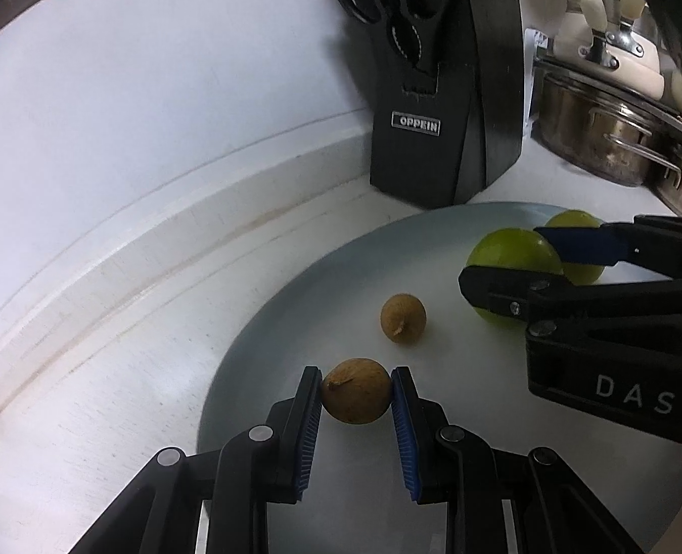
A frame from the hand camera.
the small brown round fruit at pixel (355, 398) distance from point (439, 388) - 4.9cm
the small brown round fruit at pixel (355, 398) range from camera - 10.3cm
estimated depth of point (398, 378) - 10.5cm
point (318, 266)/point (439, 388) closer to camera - Point (439, 388)
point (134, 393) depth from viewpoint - 14.7cm
